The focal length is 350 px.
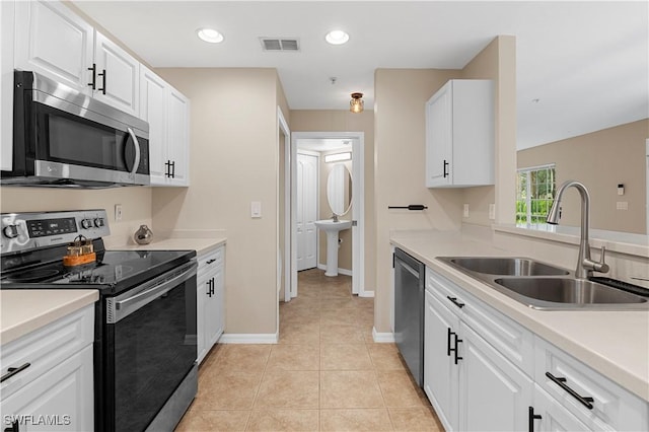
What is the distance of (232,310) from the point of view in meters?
3.07

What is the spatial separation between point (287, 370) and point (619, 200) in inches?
256

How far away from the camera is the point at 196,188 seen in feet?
10.0

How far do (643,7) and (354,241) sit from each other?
3.26 metres

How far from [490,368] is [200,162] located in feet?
8.71

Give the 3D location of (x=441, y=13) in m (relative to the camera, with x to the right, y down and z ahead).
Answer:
(0.74, -1.28, 2.20)

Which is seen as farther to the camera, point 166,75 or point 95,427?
point 166,75

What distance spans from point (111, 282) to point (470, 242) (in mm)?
2444

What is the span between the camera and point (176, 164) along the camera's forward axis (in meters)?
2.79

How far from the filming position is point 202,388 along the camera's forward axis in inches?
90.7

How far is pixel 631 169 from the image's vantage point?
226 inches

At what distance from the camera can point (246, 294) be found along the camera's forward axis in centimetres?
307

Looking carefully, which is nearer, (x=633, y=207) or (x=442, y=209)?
(x=442, y=209)

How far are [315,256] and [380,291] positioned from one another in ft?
11.7

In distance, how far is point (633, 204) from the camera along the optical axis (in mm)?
5727

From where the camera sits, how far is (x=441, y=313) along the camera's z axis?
1.81m

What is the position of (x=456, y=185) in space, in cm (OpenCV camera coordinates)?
(99, -23, 260)

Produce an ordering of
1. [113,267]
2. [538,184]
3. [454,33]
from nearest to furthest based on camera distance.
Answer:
1. [113,267]
2. [454,33]
3. [538,184]

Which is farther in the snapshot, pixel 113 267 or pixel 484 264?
pixel 484 264

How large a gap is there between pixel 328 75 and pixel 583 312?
2.82m

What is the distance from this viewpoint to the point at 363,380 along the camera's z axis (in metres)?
2.40

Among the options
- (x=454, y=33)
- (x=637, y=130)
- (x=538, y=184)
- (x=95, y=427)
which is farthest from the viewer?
(x=538, y=184)

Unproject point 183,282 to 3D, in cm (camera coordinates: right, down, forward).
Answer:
(-80, 38, 198)
